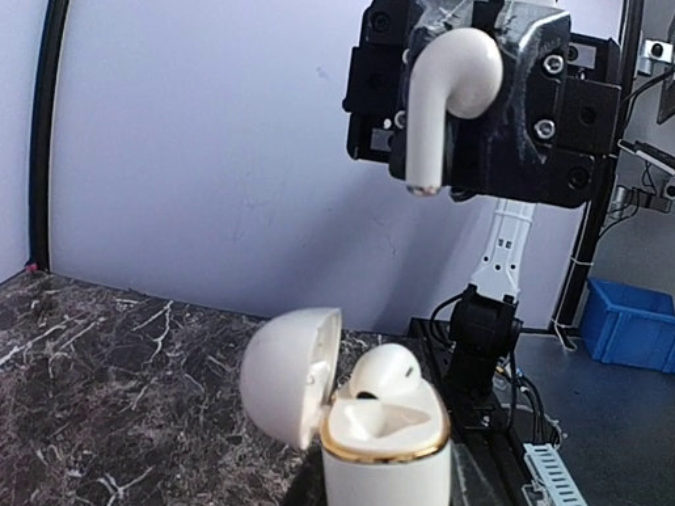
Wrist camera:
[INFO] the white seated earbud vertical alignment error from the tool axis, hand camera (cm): up: 2.5
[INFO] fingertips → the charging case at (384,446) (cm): 3.5
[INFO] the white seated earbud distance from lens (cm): 8.8
